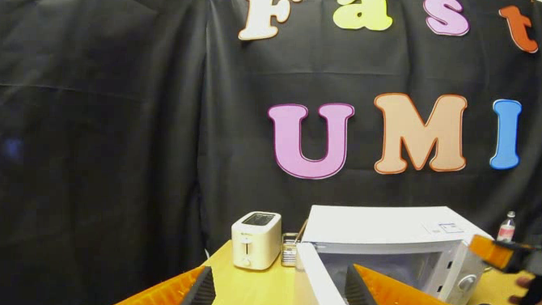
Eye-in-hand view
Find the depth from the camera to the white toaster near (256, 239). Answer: 67.4 cm
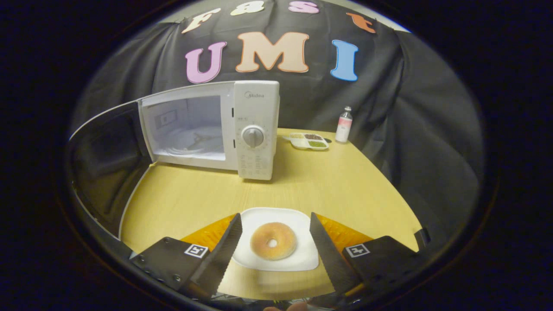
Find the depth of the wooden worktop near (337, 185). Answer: 35.1 cm
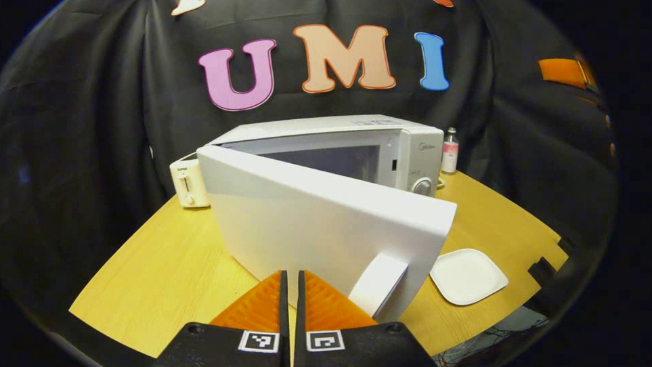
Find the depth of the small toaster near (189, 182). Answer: 50.0 cm
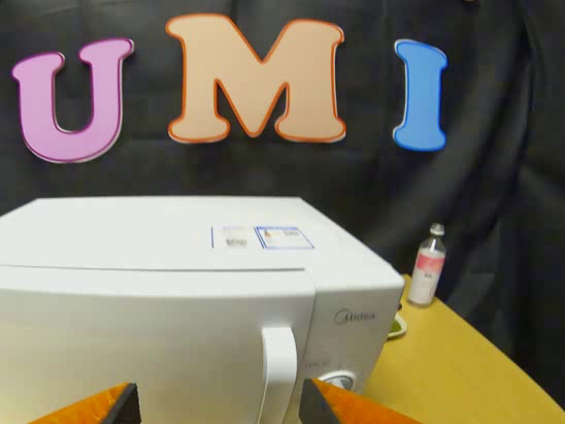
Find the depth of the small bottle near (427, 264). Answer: 59.8 cm
